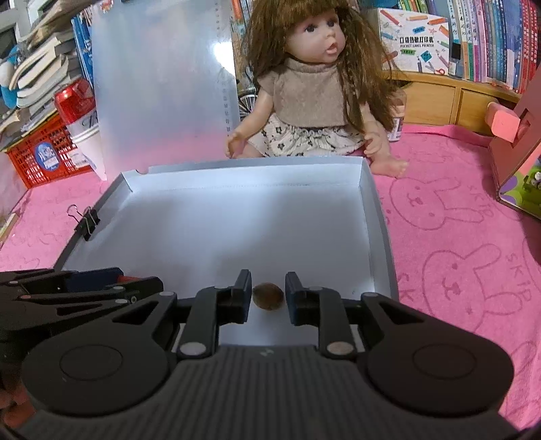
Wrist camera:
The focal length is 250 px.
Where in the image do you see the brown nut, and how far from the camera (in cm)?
(268, 295), 16.7 centimetres
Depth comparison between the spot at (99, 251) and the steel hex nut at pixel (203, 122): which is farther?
The camera can't see the steel hex nut from here.
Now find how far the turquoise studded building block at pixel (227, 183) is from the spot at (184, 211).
I'd need a view that shows the turquoise studded building block, and this one doesn't.
